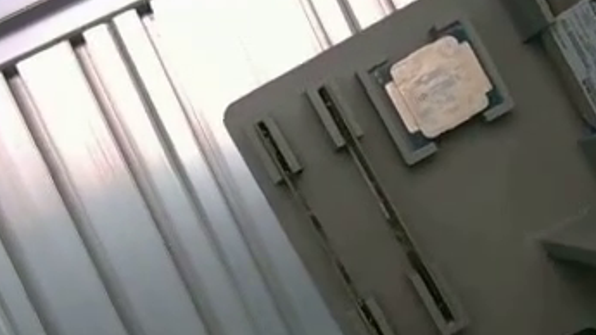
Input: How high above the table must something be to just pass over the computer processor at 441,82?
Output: Its top is 24 mm up.
